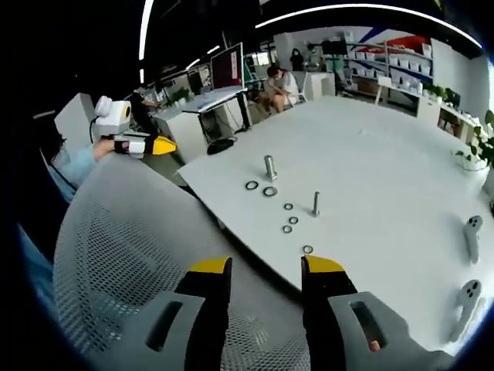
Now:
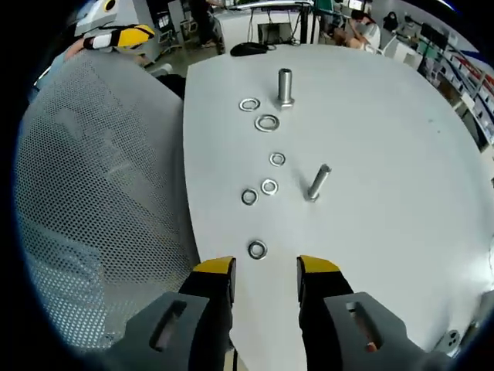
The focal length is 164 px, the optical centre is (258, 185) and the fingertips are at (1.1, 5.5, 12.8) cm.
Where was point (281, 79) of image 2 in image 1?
[267, 162]
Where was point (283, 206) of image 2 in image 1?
[306, 225]
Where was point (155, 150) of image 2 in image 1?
[197, 235]
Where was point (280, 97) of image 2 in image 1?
[269, 174]
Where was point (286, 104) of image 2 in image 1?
[274, 177]
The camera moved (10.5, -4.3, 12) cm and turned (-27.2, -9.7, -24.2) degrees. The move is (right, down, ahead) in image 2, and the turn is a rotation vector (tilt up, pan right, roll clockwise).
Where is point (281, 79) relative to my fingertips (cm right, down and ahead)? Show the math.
Same point in image 1: (267, 162)
Lens distortion: too large to triangulate
Depth ≈ 19.4 cm
Right of the camera ≈ 3.2 cm
Down from the camera ≈ -14.9 cm
Offset = (right, down, depth) - fingertips = (3.2, -14.9, 19.4) - (1.1, 5.5, 12.8) = (2.1, -20.4, 6.6) cm
Between the fingers? no
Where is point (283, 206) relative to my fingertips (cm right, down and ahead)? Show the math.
Same point in image 1: (306, 225)
Lens distortion: small
Without the rotation = (306, 225) rotated by (27.2, 9.7, 24.2) degrees = (330, 171)
Parallax in x = 330 - 283 = 47 px
Pixels from centre = 330 - 258 = 72 px
Depth = (focal length × move right - pixels from centre × move ahead) / parallax = (164 × 10.5 - 72 × 12) / 47 = (1722 - 864) / 47 = 858 / 47 = 18.3 cm
Right of the camera = (x - centre x) × depth / focal length = (283 - 258) × 18.3 / 164 = 2.8 cm
Down from the camera = (y - centre y) × depth / focal length = (206 - 185) × 18.3 / 164 = 2.3 cm
Offset = (right, down, depth) - fingertips = (2.8, 2.3, 18.3) - (1.1, 5.5, 12.8) = (1.7, -3.2, 5.5) cm
Between the fingers? no
